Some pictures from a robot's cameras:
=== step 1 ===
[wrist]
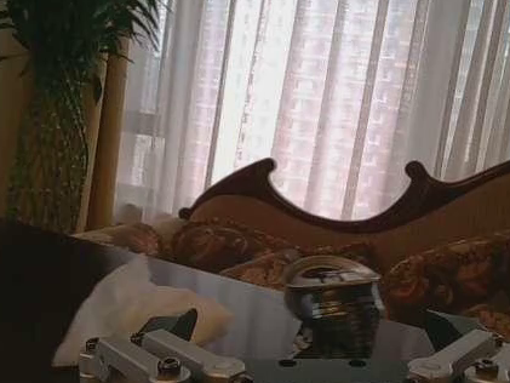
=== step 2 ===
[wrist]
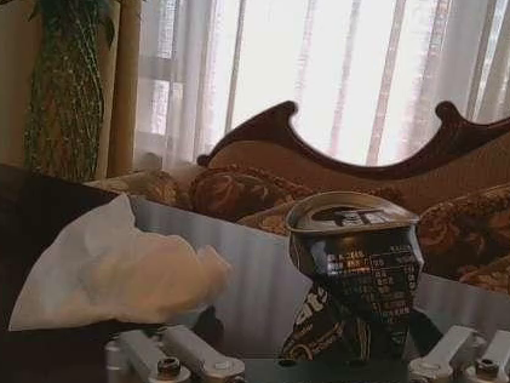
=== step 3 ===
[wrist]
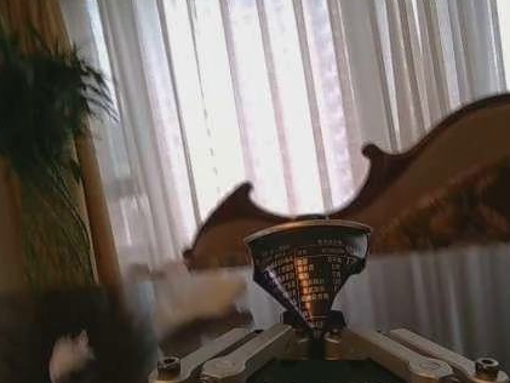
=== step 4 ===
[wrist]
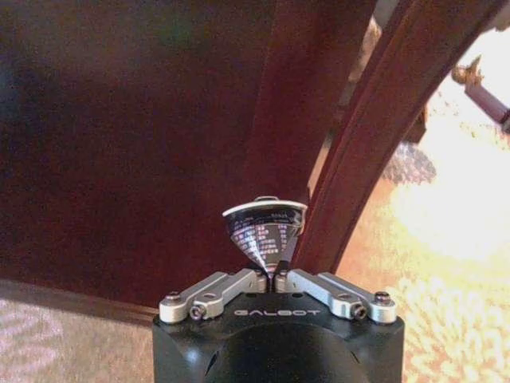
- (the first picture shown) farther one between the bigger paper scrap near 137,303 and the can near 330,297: The bigger paper scrap
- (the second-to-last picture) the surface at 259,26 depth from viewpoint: 2.55 meters
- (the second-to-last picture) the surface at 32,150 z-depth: 2.18 meters
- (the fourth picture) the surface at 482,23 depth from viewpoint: 0.26 meters
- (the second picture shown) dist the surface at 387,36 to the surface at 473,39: 0.37 meters
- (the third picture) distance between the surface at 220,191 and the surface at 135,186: 0.57 meters
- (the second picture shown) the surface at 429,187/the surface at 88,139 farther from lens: The surface at 88,139
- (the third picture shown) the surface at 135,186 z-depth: 2.92 meters
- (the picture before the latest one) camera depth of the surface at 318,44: 2.47 meters
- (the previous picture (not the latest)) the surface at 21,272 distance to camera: 2.99 meters
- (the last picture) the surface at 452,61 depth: 0.29 meters
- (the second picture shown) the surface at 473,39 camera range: 1.97 meters
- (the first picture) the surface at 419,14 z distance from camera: 2.15 meters
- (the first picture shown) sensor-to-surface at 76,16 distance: 1.93 meters
